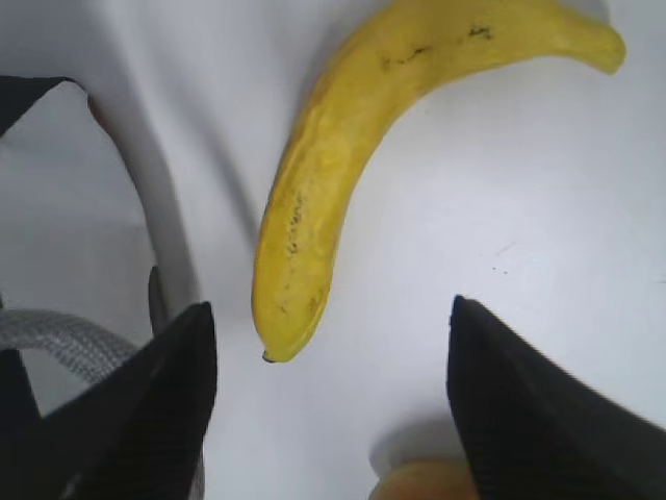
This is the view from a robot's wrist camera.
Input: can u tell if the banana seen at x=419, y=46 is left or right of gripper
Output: Right.
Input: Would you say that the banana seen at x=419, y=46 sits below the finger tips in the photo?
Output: No.
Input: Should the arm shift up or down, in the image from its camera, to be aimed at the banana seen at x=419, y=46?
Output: Up.
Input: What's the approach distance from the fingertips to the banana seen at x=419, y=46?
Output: 0.083 m.
